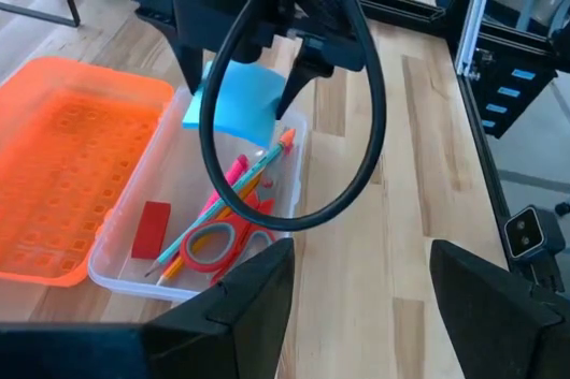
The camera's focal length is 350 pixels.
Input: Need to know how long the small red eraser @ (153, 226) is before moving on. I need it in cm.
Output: About 4.9 centimetres.
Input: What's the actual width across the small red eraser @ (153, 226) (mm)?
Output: Probably around 22 millimetres.
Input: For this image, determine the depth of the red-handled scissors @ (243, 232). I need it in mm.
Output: 294 millimetres or so.
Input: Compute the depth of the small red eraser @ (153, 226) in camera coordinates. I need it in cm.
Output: Estimated at 28.7 centimetres.
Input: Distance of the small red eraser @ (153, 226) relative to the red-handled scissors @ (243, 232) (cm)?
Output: They're about 7.4 centimetres apart.
